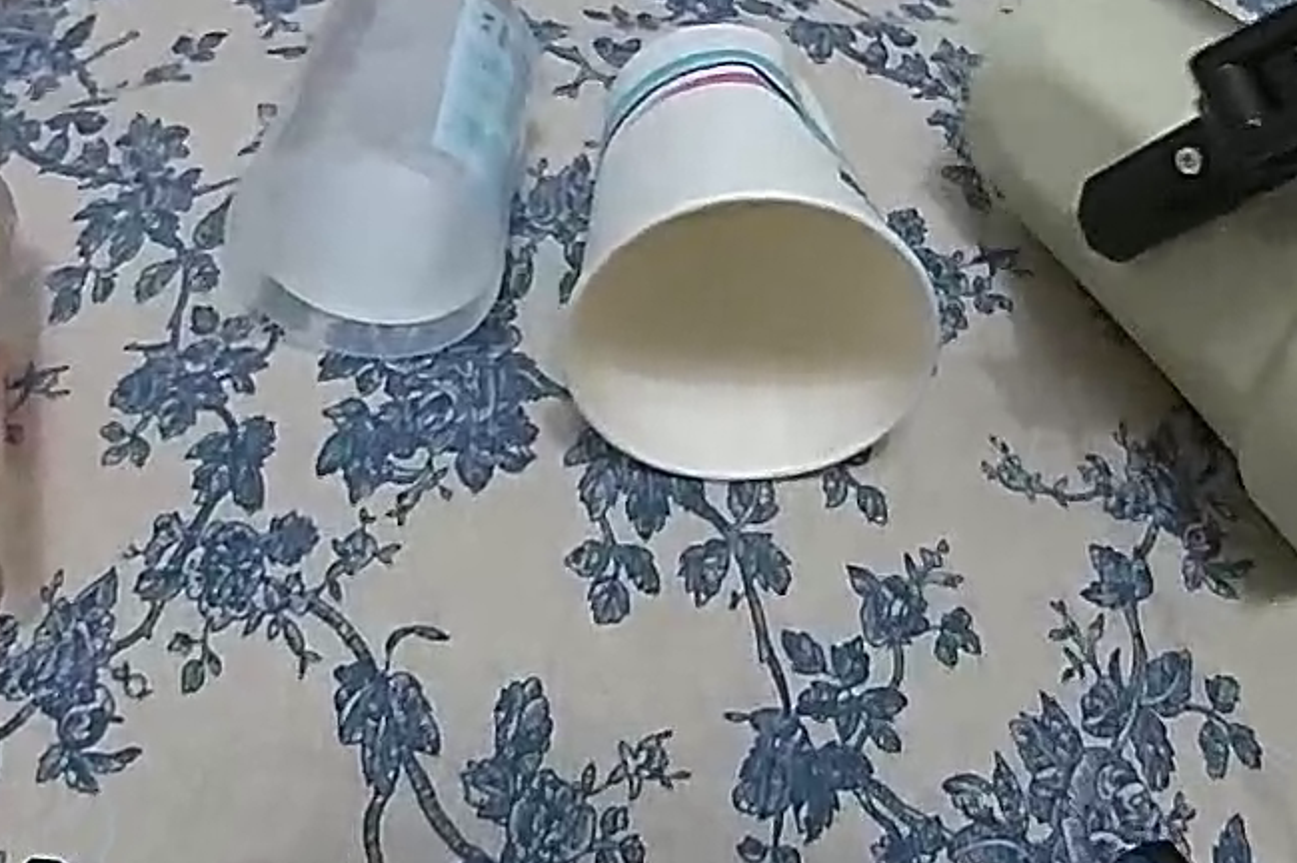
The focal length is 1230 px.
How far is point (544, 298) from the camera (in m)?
0.280
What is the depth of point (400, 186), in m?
0.244
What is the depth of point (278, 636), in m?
0.227
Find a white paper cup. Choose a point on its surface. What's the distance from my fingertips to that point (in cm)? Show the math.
Where the fingertips would meet: pixel (602, 836), depth ~ 13.1 cm
White paper cup: pixel (744, 326), depth ~ 22.9 cm
Ahead = object depth - fingertip depth = 22.9 - 13.1 = 9.8 cm
Right of the fingertips ~ 2.7 cm
Down from the fingertips ~ -7.1 cm
Total distance = sqrt(ahead**2 + right**2 + down**2) = sqrt(9.8**2 + 2.7**2 + (-7.1)**2) = 12.4 cm
